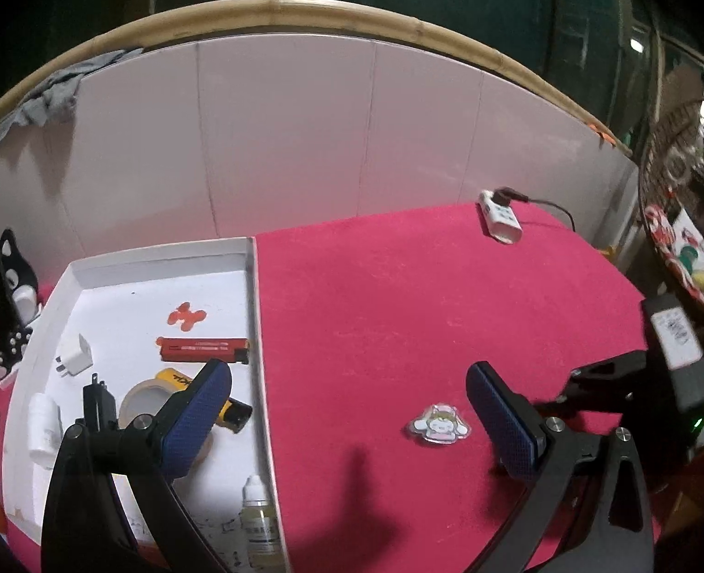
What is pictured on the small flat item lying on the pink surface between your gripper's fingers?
A cartoon character
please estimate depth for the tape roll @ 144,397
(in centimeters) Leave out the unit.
12.8
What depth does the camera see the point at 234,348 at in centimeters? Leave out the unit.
20.3
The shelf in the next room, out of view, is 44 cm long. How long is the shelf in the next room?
The shelf in the next room is 44 cm long.
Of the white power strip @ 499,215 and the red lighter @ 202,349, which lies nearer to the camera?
red lighter
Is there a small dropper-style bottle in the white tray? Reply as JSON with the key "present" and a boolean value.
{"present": true}
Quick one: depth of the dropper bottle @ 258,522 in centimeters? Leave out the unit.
11.1
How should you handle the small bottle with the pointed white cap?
Grip it gently around its body and keep it upright, without squeezing hard, so that it doesn't leak.
